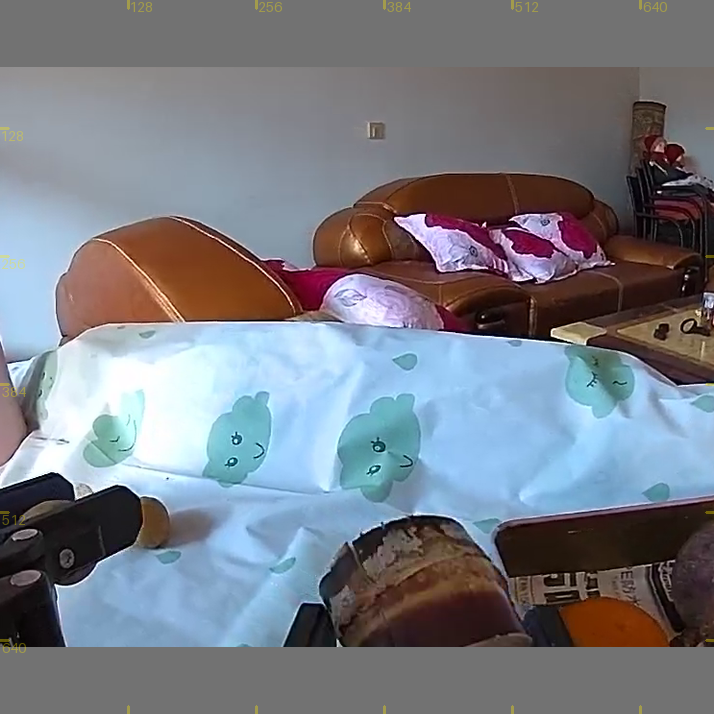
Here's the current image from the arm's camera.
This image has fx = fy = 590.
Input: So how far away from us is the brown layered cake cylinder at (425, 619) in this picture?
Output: 0.090 meters
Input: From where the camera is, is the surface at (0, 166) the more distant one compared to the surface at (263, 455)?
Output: Yes
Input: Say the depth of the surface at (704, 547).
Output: 0.177 meters
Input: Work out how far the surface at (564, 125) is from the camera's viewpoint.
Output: 3.587 meters
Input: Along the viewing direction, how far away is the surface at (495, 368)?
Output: 0.317 meters
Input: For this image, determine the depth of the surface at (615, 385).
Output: 0.297 meters
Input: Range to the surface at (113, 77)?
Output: 2.078 meters
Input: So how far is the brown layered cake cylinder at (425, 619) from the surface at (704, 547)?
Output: 0.144 meters
